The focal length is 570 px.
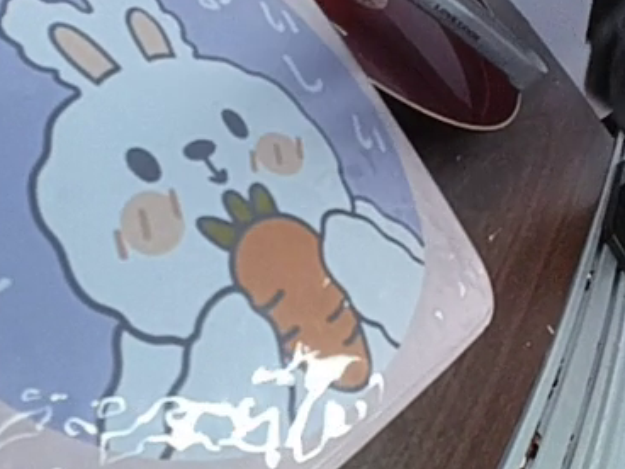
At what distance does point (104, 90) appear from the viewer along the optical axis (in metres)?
0.125

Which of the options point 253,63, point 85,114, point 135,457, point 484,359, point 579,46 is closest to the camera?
point 135,457

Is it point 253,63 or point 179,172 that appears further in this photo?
point 253,63

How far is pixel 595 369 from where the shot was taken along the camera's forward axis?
34.2cm

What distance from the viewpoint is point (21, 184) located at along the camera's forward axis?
0.104 meters

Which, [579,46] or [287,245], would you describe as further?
[579,46]

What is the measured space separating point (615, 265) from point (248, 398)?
42.8 centimetres

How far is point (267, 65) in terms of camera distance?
0.165 m

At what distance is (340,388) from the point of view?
131 millimetres

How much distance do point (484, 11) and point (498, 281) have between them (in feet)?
0.661

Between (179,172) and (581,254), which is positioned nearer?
(179,172)

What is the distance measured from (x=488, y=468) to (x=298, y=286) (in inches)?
6.50

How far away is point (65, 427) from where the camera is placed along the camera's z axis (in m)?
0.090

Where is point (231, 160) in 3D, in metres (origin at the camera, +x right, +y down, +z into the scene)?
(-0.020, -0.018, 0.139)

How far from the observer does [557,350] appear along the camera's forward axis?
32.1 cm

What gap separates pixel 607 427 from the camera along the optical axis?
0.316 m

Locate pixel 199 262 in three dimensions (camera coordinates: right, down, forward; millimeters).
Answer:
(-24, 6, 121)

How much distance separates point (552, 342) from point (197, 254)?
27.0cm

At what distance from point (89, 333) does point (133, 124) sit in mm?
51

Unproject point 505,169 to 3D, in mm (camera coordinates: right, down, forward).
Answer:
(135, -47, 386)

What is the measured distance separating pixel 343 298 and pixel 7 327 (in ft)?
0.266

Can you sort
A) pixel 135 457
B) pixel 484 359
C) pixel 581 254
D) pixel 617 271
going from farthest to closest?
1. pixel 617 271
2. pixel 581 254
3. pixel 484 359
4. pixel 135 457

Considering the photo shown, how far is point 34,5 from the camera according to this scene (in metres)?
0.125
